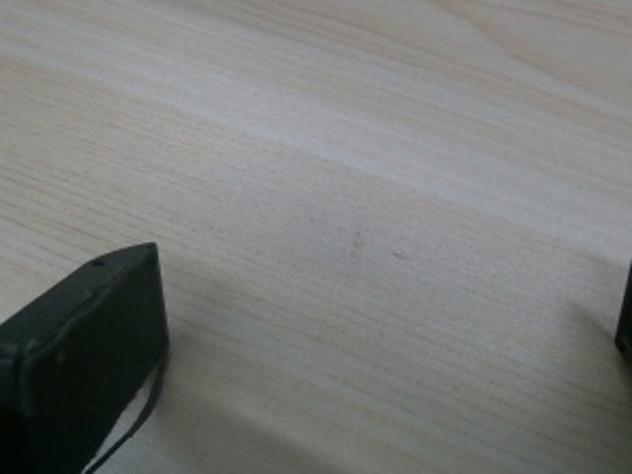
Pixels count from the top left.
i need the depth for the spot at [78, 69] 135mm.
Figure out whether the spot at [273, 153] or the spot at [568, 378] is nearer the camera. The spot at [568, 378].
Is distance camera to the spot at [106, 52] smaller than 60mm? No.
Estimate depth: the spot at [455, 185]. 112mm.
